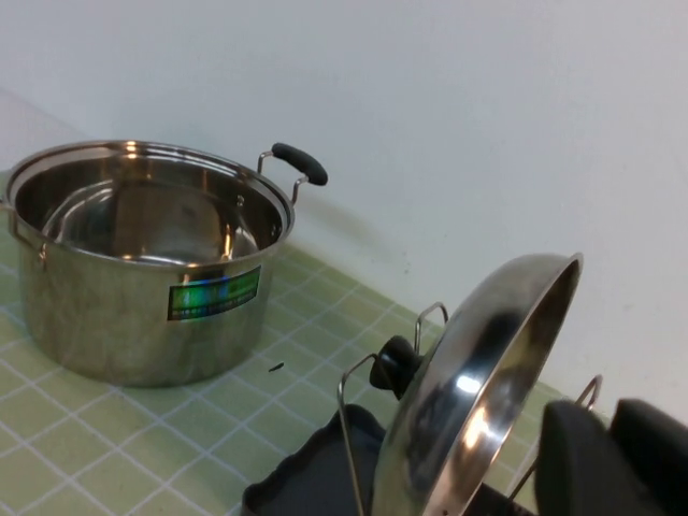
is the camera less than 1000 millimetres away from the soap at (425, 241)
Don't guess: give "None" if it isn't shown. None
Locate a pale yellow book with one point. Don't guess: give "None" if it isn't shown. None
Say the depth of point (620, 381). Answer in millimetres. No need to be exact. Say it as you would aloud. six hundred thirty-two millimetres
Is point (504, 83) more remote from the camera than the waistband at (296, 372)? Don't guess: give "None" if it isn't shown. None
Am I right that the rack at (313, 485) is closer to the camera than point (128, 159), or not? Don't guess: give "None" if it isn't shown. yep
